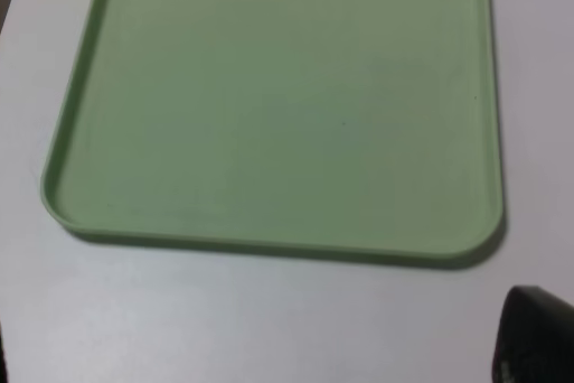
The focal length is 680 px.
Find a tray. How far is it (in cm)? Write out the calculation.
Location: (281, 92)
Opposite edges: (69, 86), (495, 86)
Apparent span = 495 - 69 = 426 px
True span: about 26.9 cm
Distance = focal length * true span / apparent span = 680 * 26.9 / 426 = 42.9 cm
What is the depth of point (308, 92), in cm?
43.4
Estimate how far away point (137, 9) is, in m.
0.49
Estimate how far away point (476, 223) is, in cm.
37.7
